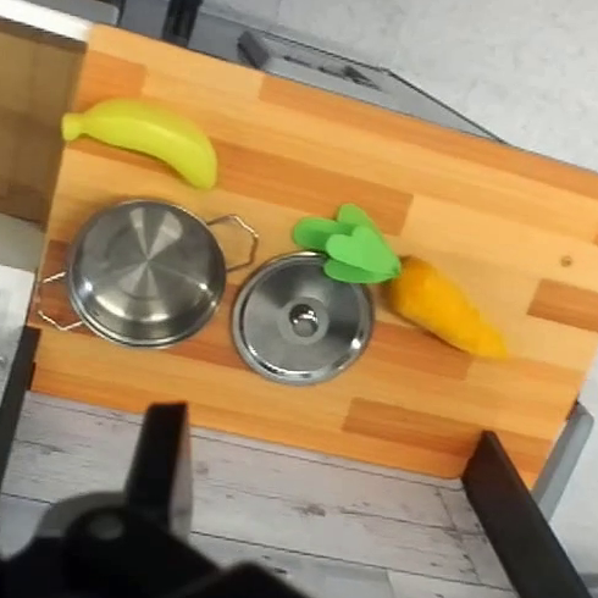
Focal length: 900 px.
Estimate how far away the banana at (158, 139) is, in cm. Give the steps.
True size ≈ 8.0 cm
Opposite edges: (84, 112), (217, 161)
Apparent size = √((217 − 84)² + (161 − 112)²) = 142 px
Depth = focal length × true size / apparent size = 900 × 8.0 / 142 = 50.7 cm
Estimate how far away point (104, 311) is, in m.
0.559
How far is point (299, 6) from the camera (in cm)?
105.8
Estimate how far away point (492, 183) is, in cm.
57.4
